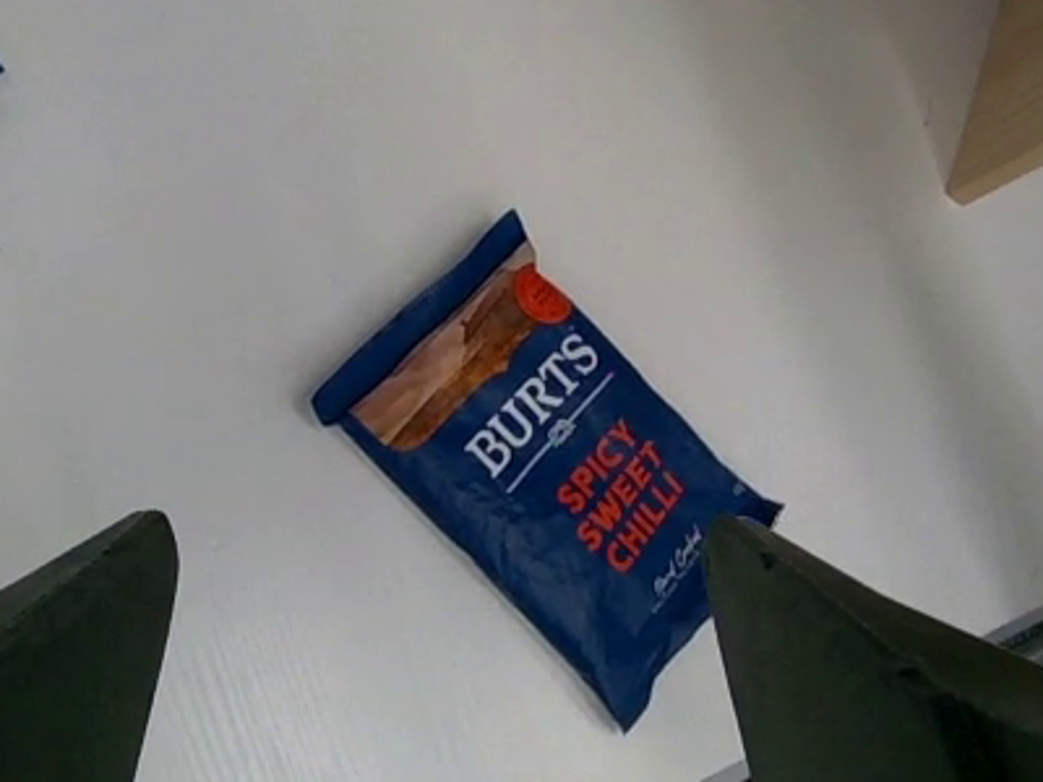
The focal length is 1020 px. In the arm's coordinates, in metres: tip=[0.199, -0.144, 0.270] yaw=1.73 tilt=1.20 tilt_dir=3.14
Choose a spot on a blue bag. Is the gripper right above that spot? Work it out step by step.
Blue bag: pixel (488, 400)
Where the gripper would land: (180, 648)
Error right in the image ≈ 0.114 m
Error up in the image ≈ 0.106 m
Image right, in the arm's axes = (cos(yaw), sin(yaw)) = (cos(1.73), sin(1.73)) = (-0.159, 0.987)
Image up, in the arm's axes = (-sin(yaw), cos(yaw)) = (-0.987, -0.159)
Move = error right × image right + error up × image up = 0.114 × (-0.159, 0.987) + 0.106 × (-0.987, -0.159) = (-0.123, 0.096) m
New position = tip + move = (0.199, -0.144) + (-0.123, 0.096) = (0.076, -0.048) m
Distance to move = √((-0.123)² + 0.096²) = 0.156 m
Lined up (within 0.02 m)? 0.156 ≥ 0.02, so no
